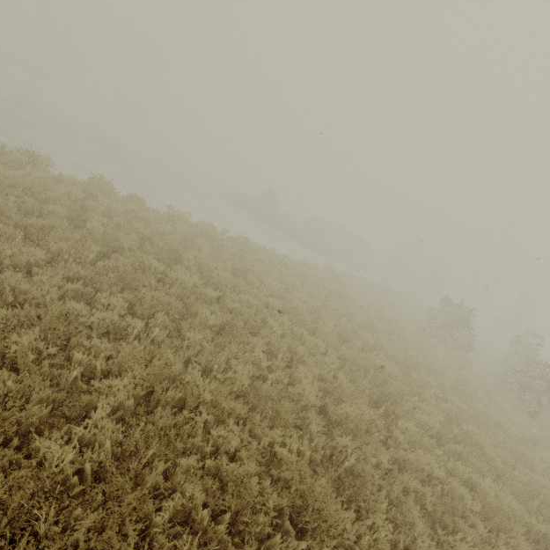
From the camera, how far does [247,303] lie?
7.85 meters

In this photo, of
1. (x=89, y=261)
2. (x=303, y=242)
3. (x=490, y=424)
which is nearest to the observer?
(x=89, y=261)

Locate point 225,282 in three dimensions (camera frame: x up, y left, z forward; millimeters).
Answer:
(-232, 1584, 9072)

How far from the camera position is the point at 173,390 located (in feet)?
13.5

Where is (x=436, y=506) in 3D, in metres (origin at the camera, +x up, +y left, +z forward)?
(-4.04, -2.81, 4.87)

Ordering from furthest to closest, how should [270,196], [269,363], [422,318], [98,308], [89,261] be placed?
[270,196] > [422,318] > [89,261] > [269,363] > [98,308]

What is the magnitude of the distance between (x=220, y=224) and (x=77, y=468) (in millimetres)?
15727

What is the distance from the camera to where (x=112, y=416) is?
12.3ft

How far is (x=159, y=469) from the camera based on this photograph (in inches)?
128

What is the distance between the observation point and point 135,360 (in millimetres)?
4360

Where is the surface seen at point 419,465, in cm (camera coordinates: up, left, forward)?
(-364, -276, 535)

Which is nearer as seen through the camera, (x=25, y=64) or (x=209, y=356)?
(x=209, y=356)

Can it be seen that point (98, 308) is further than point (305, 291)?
No

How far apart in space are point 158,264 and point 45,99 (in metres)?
32.7

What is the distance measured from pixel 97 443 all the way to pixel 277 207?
30530 millimetres

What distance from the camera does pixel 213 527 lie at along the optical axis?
3.24 m

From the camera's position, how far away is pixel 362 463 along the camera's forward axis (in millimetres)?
4950

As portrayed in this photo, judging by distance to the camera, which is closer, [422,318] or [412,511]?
[412,511]

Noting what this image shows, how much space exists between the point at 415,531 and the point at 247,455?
2.77m

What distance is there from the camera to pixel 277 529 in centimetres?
353
